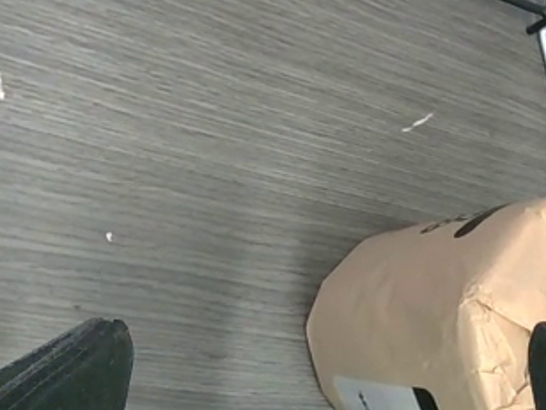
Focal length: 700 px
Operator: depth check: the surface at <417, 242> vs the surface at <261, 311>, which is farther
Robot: The surface at <261, 311>.
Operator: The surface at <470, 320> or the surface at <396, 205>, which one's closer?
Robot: The surface at <470, 320>.
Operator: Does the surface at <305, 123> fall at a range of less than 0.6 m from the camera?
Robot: Yes.
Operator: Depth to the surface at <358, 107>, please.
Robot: 0.329 m.
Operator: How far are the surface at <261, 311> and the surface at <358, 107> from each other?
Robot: 0.108 m.
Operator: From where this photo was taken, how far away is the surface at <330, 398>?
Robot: 0.289 m.
